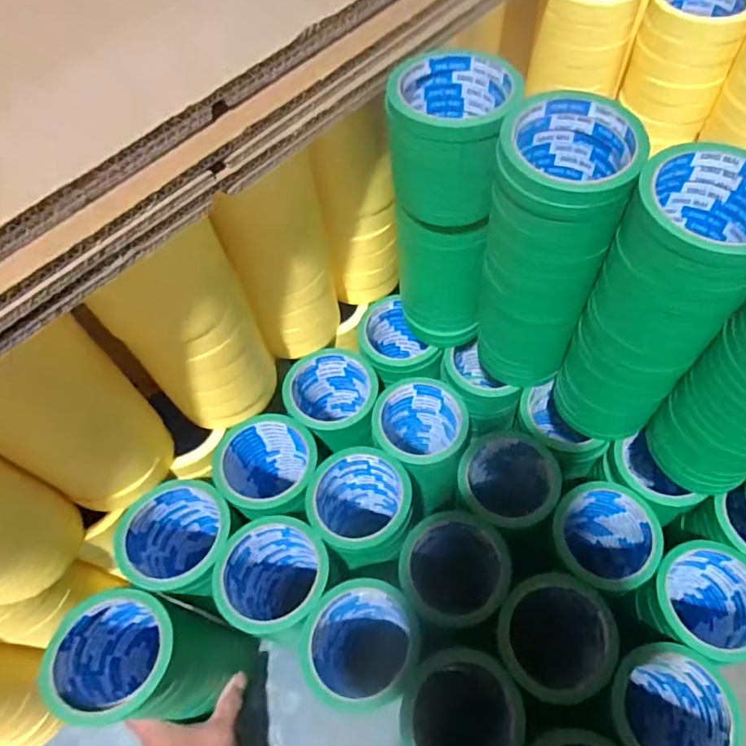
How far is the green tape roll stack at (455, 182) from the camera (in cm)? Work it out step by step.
Edges: (473, 51), (417, 338)
Real span ≈ 25.5 cm
Apparent span = √((473 - 417)² + (338 - 51)²) = 292 px
Focal length ≈ 530 px
Depth = focal length × real span / apparent span = 530 × 25.5 / 292 = 46.3 cm
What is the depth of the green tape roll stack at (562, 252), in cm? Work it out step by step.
Edges: (603, 97), (488, 374)
Real span ≈ 24.9 cm
Apparent span = √((603 - 488)² + (374 - 97)²) = 300 px
Depth = focal length × real span / apparent span = 530 × 24.9 / 300 = 44.0 cm
